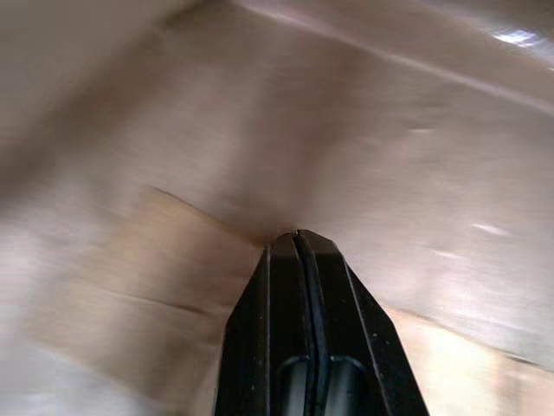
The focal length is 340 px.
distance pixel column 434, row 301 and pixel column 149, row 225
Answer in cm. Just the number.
8
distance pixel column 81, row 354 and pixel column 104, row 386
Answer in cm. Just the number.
1
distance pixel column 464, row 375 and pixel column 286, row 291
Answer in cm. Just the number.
6
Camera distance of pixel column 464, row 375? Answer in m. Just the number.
0.09
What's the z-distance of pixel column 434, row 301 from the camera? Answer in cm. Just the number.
10
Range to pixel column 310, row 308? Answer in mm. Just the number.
65
